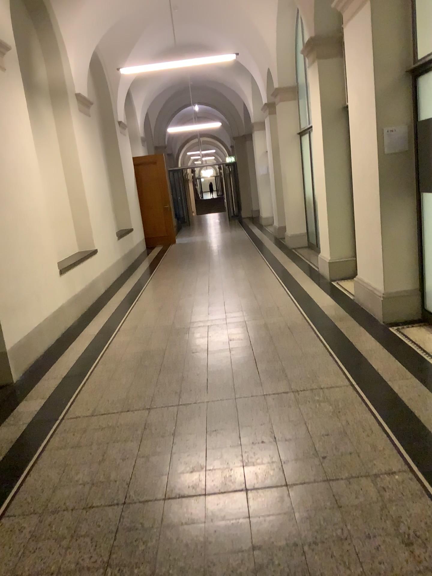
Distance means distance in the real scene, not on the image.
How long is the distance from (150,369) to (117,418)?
0.88 metres

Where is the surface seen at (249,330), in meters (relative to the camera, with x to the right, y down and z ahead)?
(0.33, 0.44, 4.76)

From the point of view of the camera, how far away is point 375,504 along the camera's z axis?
2133 mm

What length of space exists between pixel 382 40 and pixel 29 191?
3.55 metres

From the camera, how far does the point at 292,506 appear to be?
2178mm

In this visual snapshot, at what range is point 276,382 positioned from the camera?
3514mm

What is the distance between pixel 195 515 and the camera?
2199mm

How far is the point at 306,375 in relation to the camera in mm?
3562

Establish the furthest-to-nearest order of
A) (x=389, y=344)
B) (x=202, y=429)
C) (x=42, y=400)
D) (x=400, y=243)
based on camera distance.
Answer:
1. (x=400, y=243)
2. (x=389, y=344)
3. (x=42, y=400)
4. (x=202, y=429)

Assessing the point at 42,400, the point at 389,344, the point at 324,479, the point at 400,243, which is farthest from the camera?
the point at 400,243

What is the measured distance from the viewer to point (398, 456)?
2451mm

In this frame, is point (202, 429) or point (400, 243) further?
point (400, 243)

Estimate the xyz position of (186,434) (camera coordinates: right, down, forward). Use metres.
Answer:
(-0.18, 0.90, 2.92)

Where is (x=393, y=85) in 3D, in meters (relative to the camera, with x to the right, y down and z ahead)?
(1.51, -1.71, 4.09)

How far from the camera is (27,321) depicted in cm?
452

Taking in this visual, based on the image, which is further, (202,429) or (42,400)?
(42,400)

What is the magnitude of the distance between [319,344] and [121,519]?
242 cm

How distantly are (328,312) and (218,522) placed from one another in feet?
10.3

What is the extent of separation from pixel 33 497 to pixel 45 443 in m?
0.55

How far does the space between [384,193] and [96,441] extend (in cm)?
315

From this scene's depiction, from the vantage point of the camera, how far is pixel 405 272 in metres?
4.46

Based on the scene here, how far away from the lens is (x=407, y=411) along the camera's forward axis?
2.85 metres

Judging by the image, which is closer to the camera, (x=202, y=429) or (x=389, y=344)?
(x=202, y=429)
